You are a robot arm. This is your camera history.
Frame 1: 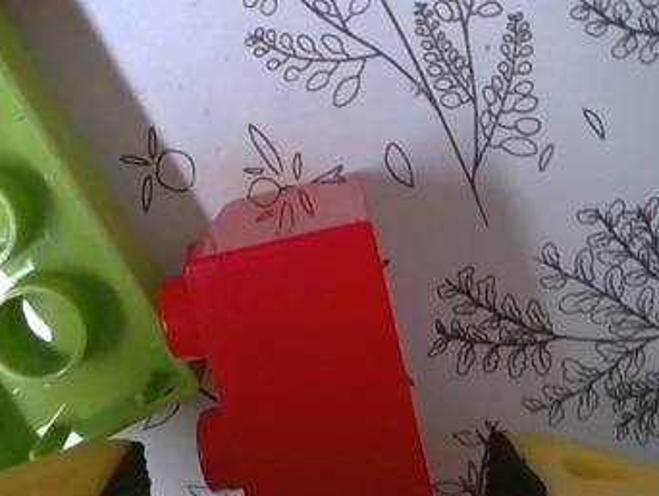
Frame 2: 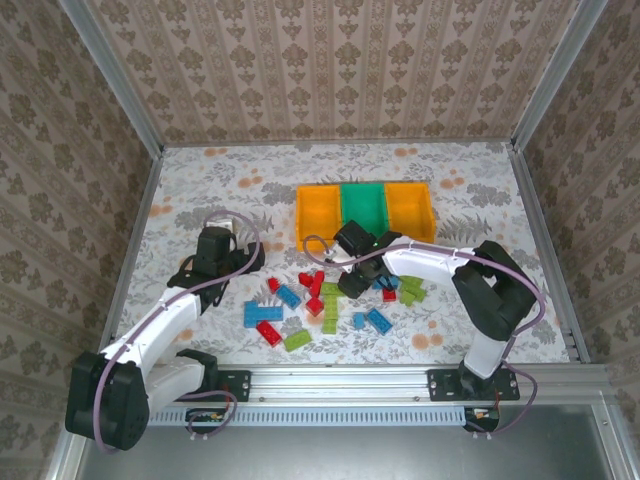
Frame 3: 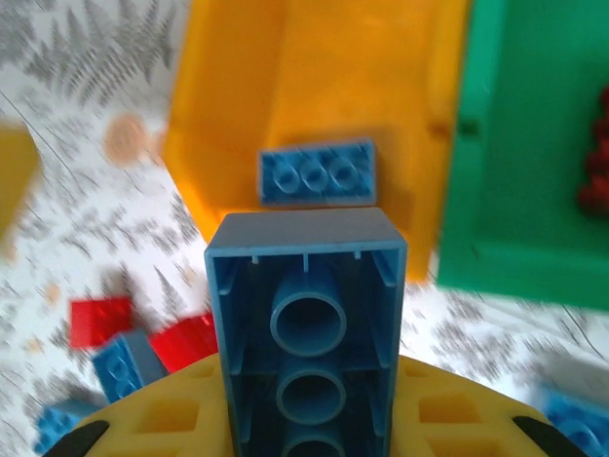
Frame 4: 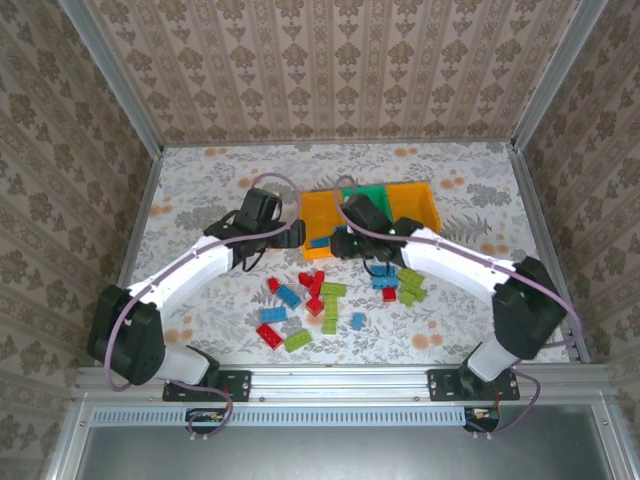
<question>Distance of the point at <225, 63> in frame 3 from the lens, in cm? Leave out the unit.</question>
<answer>18.9</answer>
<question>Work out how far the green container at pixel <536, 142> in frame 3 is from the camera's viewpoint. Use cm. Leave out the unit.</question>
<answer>18.8</answer>
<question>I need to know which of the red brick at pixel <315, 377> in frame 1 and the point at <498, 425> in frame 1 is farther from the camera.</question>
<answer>point at <498, 425> in frame 1</answer>
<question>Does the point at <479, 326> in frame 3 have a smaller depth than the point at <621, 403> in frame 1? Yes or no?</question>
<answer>No</answer>
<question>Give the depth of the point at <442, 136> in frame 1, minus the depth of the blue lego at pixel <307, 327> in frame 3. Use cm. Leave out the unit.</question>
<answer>2.7</answer>
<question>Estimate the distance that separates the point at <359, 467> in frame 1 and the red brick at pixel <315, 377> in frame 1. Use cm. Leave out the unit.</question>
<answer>1.1</answer>
